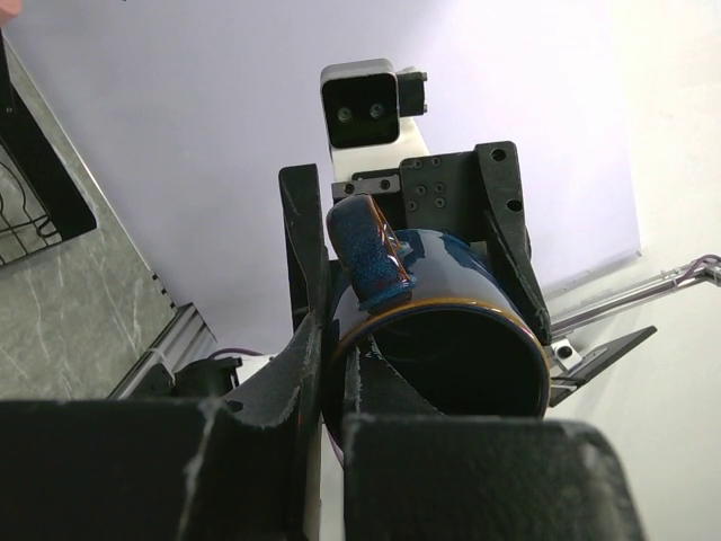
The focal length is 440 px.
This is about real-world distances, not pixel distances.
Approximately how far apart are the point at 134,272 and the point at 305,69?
0.424 m

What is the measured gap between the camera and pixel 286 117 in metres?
0.727

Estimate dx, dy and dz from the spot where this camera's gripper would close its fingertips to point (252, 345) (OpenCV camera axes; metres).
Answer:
(-0.203, 0.124, 0.720)

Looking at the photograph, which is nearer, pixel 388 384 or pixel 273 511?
pixel 273 511

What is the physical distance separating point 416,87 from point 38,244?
1.642 feet

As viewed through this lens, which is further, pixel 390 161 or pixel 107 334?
pixel 107 334

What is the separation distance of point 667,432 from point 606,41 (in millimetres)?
907

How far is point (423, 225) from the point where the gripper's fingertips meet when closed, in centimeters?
10.2

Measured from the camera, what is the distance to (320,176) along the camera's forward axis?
0.760 m

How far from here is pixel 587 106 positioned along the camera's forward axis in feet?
2.539

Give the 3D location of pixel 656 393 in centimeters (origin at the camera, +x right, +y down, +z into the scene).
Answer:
(69.6, 28.2, 102.1)

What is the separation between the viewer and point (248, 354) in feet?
2.869

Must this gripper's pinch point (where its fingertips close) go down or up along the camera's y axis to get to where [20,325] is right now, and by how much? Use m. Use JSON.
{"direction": "down", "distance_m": 0.037}

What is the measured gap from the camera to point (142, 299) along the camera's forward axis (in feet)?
2.258

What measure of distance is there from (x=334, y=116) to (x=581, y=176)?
28.38 inches

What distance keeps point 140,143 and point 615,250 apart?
0.913 metres

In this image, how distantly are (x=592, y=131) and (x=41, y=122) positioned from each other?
891mm

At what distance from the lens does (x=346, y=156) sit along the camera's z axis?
0.859 ft

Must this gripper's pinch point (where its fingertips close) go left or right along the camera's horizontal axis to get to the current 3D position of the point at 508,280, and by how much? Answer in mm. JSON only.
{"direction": "right", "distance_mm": 67}

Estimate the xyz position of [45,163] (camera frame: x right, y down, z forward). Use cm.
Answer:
(-36.6, -12.8, 51.0)

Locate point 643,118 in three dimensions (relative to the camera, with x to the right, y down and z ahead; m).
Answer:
(0.528, -0.286, 0.808)

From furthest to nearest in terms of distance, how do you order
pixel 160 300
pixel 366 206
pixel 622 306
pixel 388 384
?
1. pixel 622 306
2. pixel 160 300
3. pixel 366 206
4. pixel 388 384

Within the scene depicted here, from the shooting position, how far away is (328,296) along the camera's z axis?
177mm

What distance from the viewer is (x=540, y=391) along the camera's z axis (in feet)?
0.422

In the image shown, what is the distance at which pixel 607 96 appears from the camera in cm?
77.2

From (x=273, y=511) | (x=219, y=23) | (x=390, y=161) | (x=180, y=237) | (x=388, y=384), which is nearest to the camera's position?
(x=273, y=511)

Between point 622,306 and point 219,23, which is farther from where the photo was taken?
point 622,306
